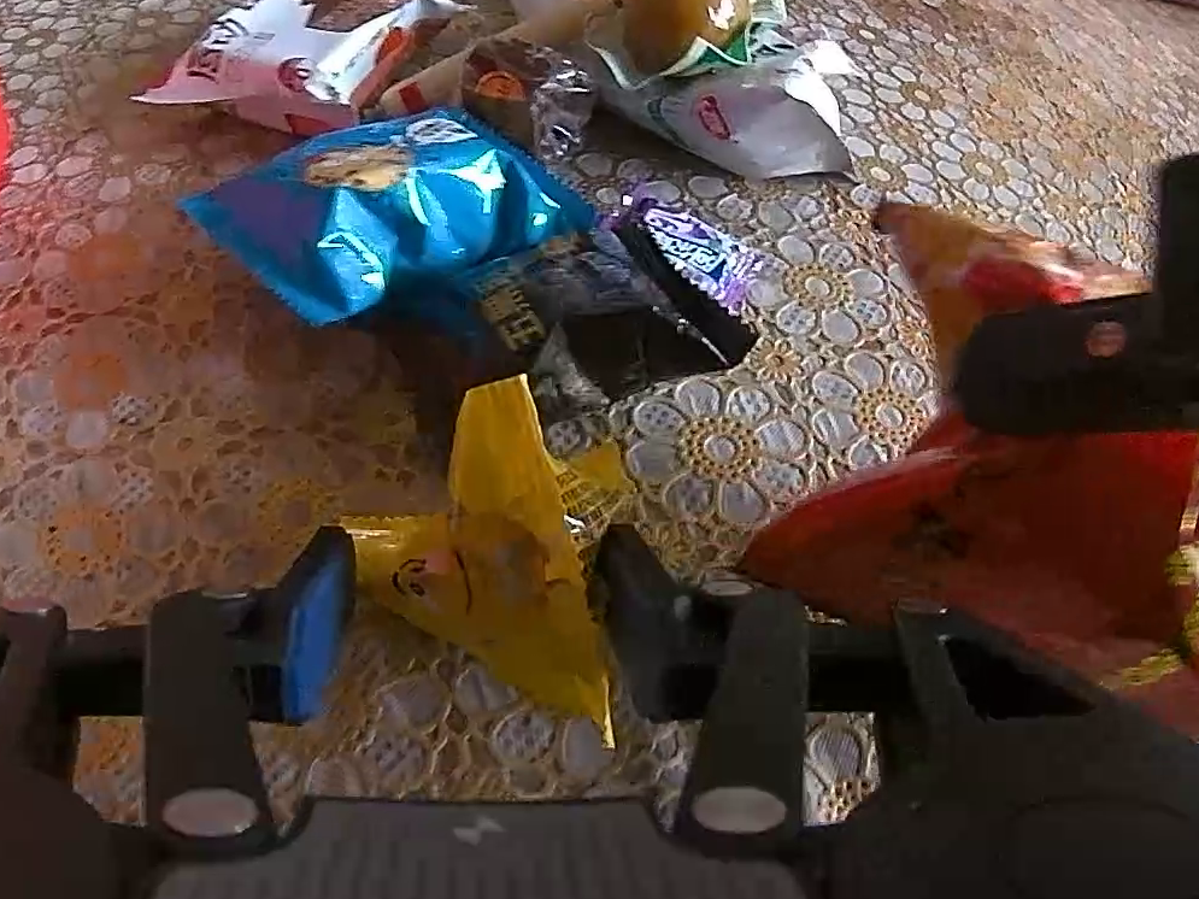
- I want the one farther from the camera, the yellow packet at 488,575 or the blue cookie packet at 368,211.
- the blue cookie packet
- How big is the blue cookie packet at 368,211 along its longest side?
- 7.6 cm
